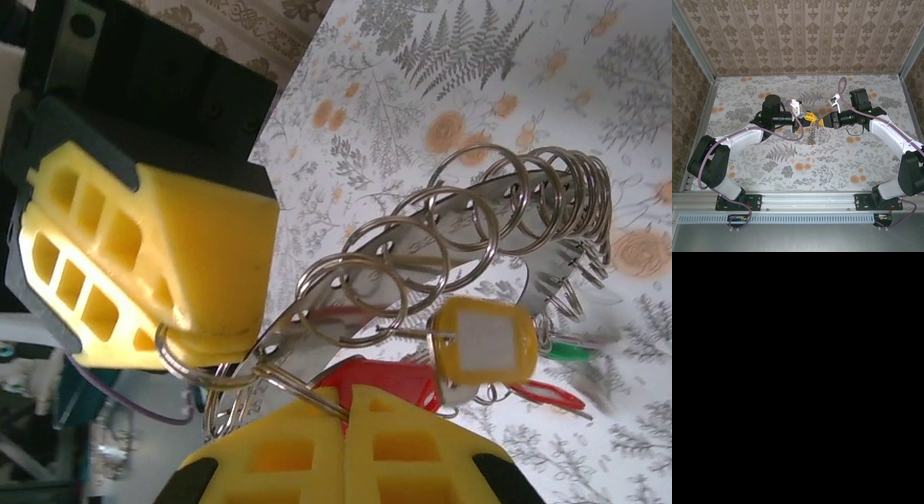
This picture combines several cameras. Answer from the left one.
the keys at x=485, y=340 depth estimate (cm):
10.0
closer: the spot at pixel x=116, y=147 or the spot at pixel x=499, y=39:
spot at pixel x=116, y=147
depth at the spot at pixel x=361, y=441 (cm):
6.7
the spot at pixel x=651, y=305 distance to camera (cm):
21.7
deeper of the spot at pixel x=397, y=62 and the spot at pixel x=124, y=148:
spot at pixel x=397, y=62
